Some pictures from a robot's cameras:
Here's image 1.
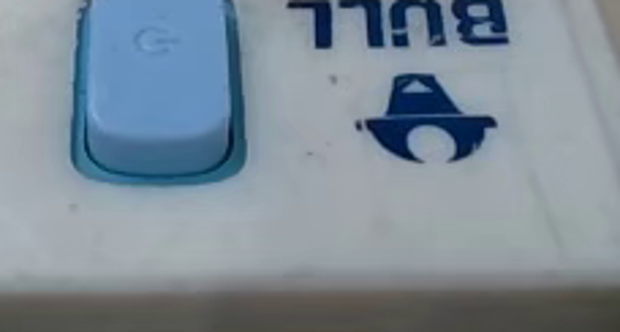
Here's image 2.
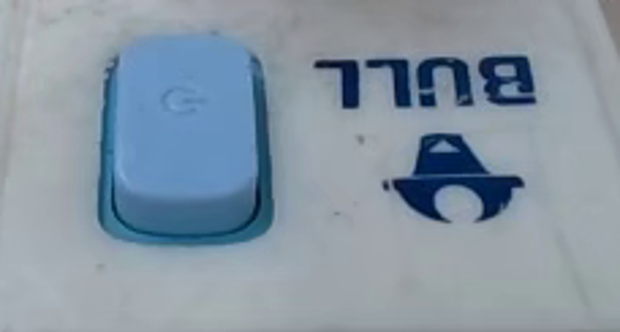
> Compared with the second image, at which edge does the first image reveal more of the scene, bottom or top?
bottom
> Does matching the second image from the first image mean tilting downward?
no
